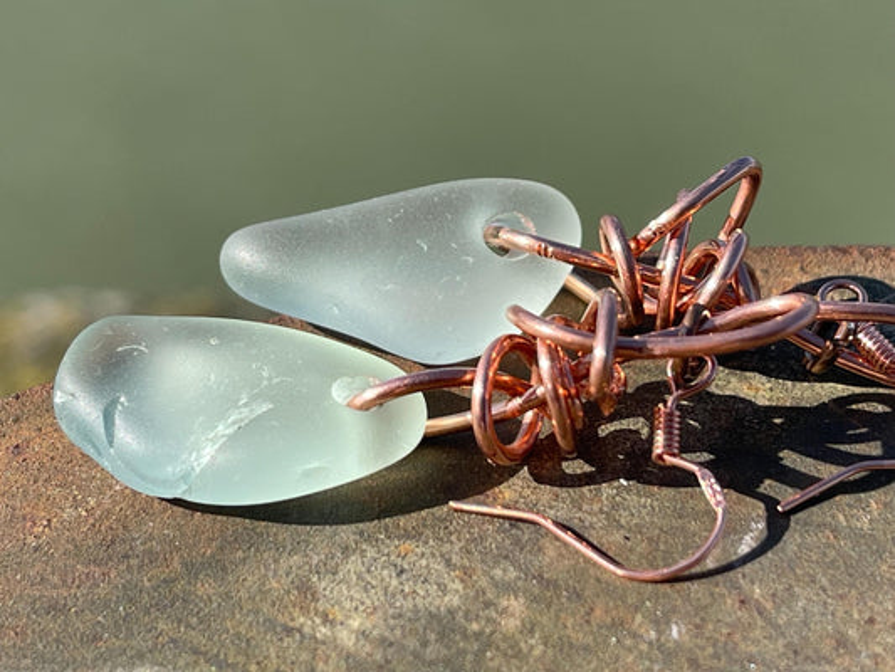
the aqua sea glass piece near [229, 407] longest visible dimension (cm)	2.0
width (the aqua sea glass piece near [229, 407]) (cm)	1.0
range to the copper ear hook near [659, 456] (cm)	7.4
